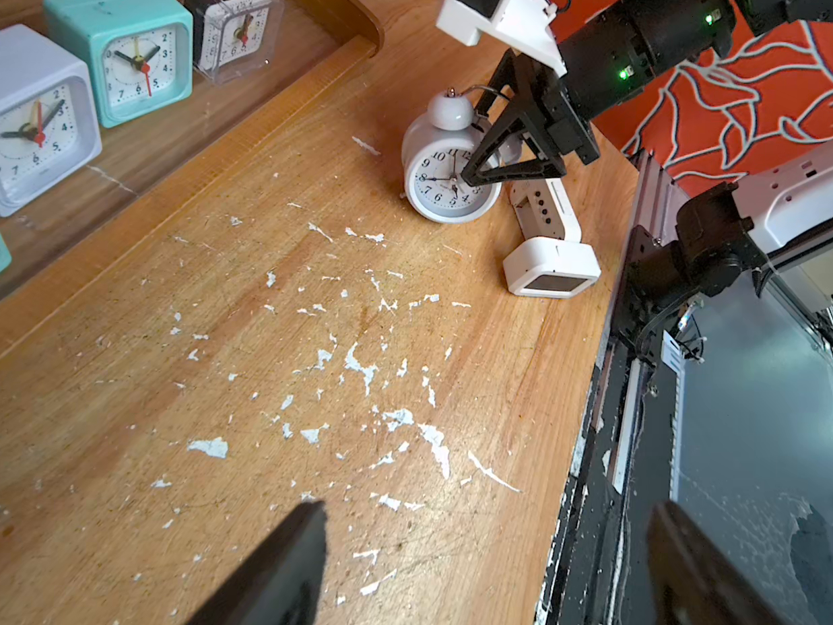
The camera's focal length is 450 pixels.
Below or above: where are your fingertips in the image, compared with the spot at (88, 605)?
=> The fingertips appear above the spot at (88, 605) in the image.
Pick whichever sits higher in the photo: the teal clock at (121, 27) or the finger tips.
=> The teal clock at (121, 27) is higher in the photo.
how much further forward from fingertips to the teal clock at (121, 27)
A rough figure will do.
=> The teal clock at (121, 27) lies ahead of the gripper tips, along the gripper axis, by 20 cm.
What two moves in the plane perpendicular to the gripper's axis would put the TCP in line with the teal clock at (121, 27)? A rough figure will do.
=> The sideways and vertical offset from the gripper's axis to the teal clock at (121, 27) is 19 cm left and 9 cm up.
